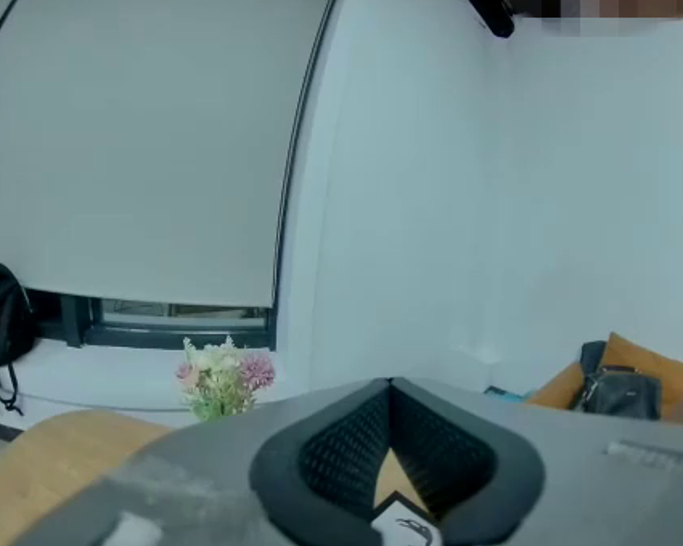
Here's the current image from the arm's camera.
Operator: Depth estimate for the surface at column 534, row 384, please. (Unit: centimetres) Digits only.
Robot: 95.1
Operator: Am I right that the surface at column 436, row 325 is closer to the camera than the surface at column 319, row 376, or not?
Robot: No
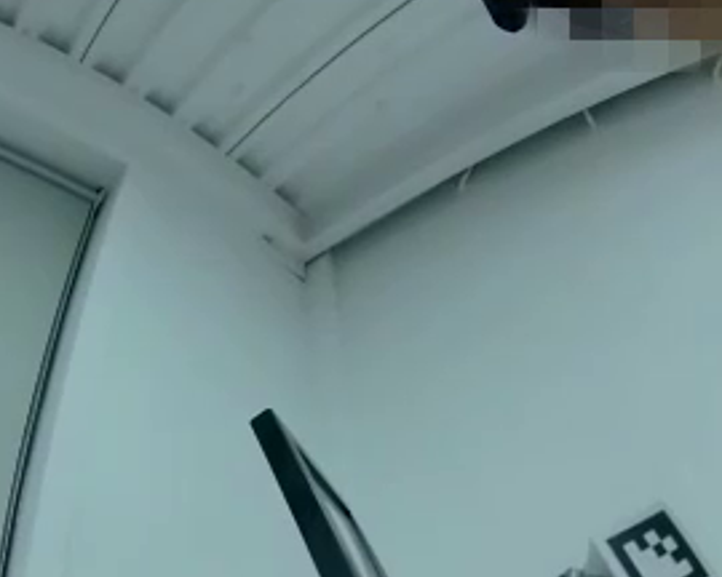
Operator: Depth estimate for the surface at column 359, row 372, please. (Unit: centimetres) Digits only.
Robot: 168.6
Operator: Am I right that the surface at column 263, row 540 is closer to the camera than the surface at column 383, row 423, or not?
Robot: Yes
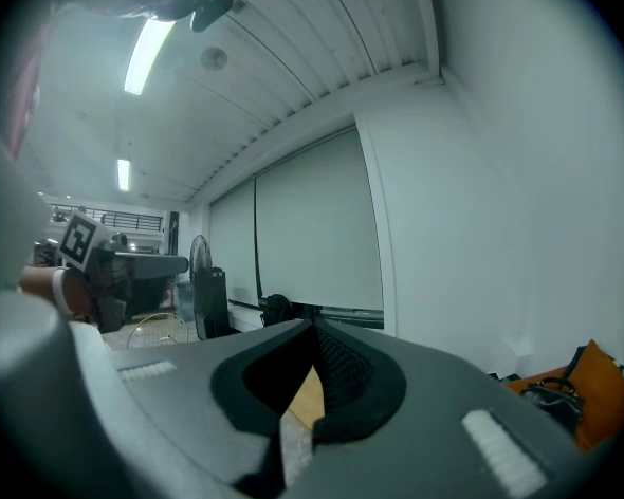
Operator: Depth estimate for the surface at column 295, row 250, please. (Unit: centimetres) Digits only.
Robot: 188.1
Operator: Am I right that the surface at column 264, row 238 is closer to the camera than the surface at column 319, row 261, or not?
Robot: No
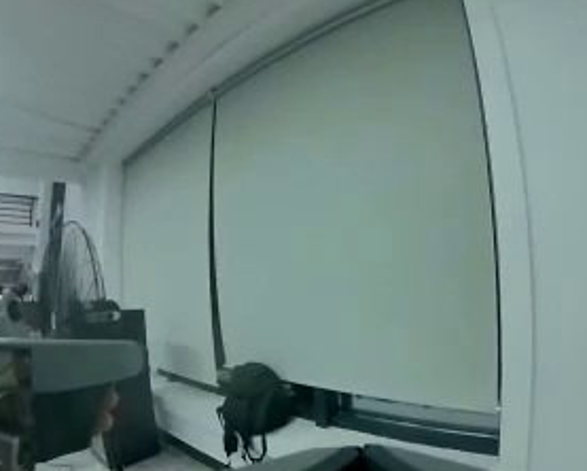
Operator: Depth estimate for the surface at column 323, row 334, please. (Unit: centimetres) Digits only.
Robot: 146.7
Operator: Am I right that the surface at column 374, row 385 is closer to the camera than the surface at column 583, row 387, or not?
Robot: No
